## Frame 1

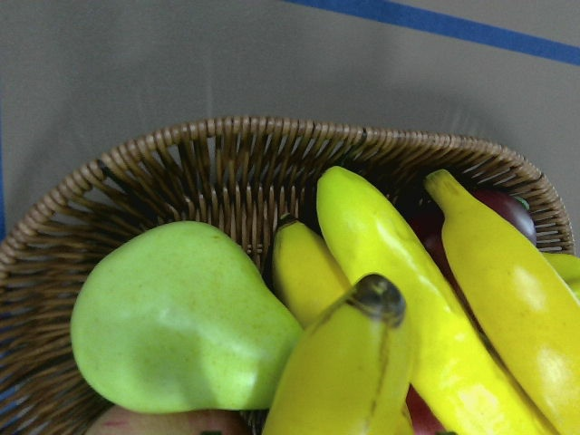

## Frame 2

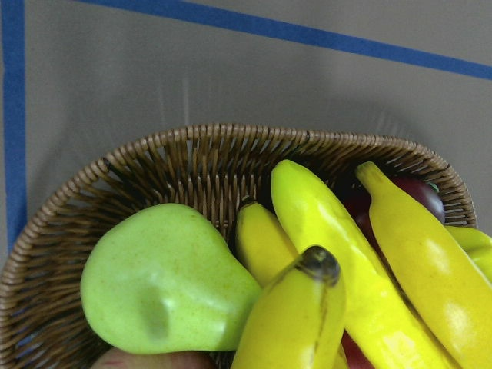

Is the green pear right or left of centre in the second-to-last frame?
Left.
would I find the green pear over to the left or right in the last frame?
Left.
